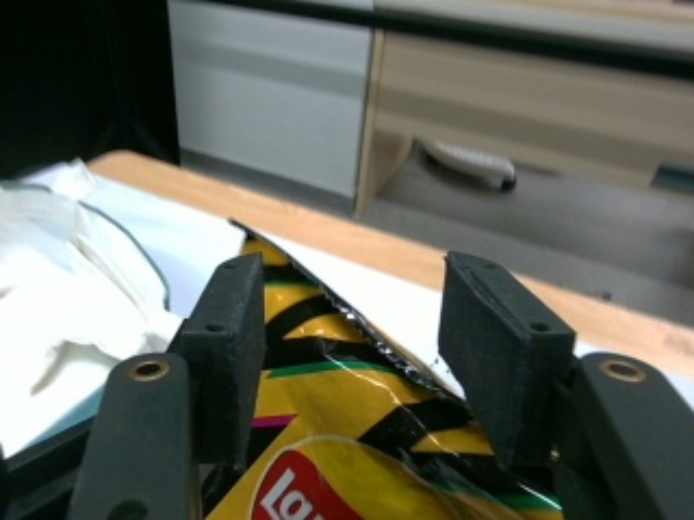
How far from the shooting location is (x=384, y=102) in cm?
143.7

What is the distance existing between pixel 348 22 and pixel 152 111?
743 millimetres

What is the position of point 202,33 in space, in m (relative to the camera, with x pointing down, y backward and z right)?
(-0.731, -1.483, -0.465)

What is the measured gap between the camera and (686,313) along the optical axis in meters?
1.422

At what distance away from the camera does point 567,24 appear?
3.639ft

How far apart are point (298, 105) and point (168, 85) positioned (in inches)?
15.91

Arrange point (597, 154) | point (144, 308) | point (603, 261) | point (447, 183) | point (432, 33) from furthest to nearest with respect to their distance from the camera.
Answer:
1. point (447, 183)
2. point (603, 261)
3. point (597, 154)
4. point (432, 33)
5. point (144, 308)

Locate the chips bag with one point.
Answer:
(343,434)

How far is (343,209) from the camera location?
5.437 ft

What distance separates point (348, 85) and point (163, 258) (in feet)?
3.722

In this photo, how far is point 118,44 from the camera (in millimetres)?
1300

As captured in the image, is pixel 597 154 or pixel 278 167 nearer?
pixel 597 154

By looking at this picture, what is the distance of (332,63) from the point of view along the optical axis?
140.4 cm

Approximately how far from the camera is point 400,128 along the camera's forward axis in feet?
4.823

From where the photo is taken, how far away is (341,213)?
164.8 centimetres

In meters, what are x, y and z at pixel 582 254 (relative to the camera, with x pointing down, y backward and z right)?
(-0.018, -1.599, 0.768)

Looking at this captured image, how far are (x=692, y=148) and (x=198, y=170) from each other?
1528 mm

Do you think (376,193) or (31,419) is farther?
(376,193)
